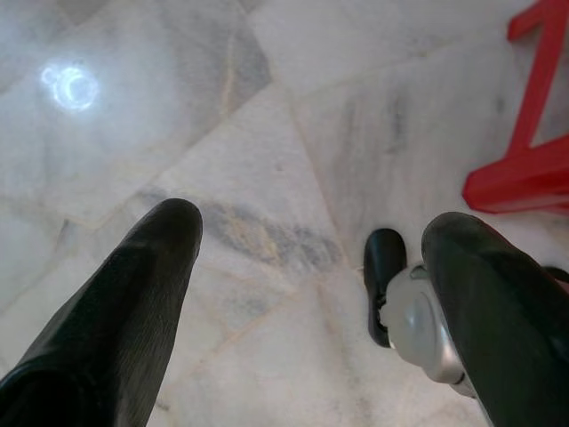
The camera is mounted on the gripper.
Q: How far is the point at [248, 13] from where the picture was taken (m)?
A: Roughly 0.632m
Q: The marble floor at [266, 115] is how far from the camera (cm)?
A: Roughly 62.9cm
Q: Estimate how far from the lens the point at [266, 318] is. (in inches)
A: Roughly 23.8in
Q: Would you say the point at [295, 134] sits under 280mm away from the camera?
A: No
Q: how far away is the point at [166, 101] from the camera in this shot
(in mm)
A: Roughly 645mm
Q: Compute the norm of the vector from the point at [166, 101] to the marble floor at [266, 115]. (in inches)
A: Roughly 7.3in
